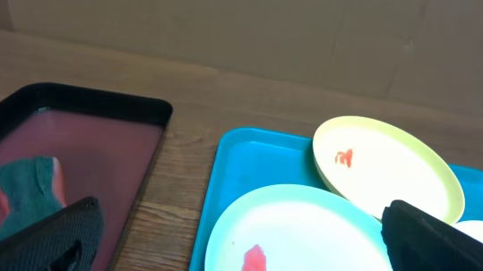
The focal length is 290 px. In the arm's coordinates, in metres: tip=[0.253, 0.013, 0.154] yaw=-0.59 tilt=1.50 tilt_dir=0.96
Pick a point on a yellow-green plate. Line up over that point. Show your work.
Yellow-green plate: pixel (379, 167)
Spot straight below the gripper: below the image
Error right in the image ~ 0.218 m
Error up in the image ~ 0.236 m
Image right, in the arm's axes = (cos(yaw), sin(yaw)) = (cos(-0.59), sin(-0.59)) = (0.831, -0.556)
Image up, in the arm's axes = (-sin(yaw), cos(yaw)) = (0.556, 0.831)
Move = error right * image right + error up * image up = 0.218 * (0.831, -0.556) + 0.236 * (0.556, 0.831) = (0.312, 0.075) m
Target = tip + move = (0.253, 0.013) + (0.312, 0.075) = (0.565, 0.088) m
Distance to move = sqrt(0.312**2 + 0.075**2) = 0.321 m
Already lined up (within 0.02 m)? 0.321 >= 0.02, so no
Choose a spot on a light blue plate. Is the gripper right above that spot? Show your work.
Light blue plate: pixel (313, 232)
Spot straight below the gripper: below the image
Error right in the image ~ 0.102 m
Error up in the image ~ 0.125 m
Image right, in the arm's axes = (cos(yaw), sin(yaw)) = (cos(-0.59), sin(-0.59)) = (0.831, -0.556)
Image up, in the arm's axes = (-sin(yaw), cos(yaw)) = (0.556, 0.831)
Move = error right * image right + error up * image up = 0.102 * (0.831, -0.556) + 0.125 * (0.556, 0.831) = (0.154, 0.047) m
Target = tip + move = (0.253, 0.013) + (0.154, 0.047) = (0.407, 0.060) m
Distance to move = sqrt(0.154**2 + 0.047**2) = 0.161 m
Lined up (within 0.02 m)? 0.161 >= 0.02, so no
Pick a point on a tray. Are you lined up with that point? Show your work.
Tray: pixel (263, 158)
Spot straight below the gripper: below the image
Error right in the image ~ 0.058 m
Error up in the image ~ 0.229 m
Image right, in the arm's axes = (cos(yaw), sin(yaw)) = (cos(-0.59), sin(-0.59)) = (0.831, -0.556)
Image up, in the arm's axes = (-sin(yaw), cos(yaw)) = (0.556, 0.831)
Move = error right * image right + error up * image up = 0.058 * (0.831, -0.556) + 0.229 * (0.556, 0.831) = (0.176, 0.158) m
Target = tip + move = (0.253, 0.013) + (0.176, 0.158) = (0.429, 0.171) m
Distance to move = sqrt(0.176**2 + 0.158**2) = 0.237 m
Lined up (within 0.02 m)? 0.237 >= 0.02, so no
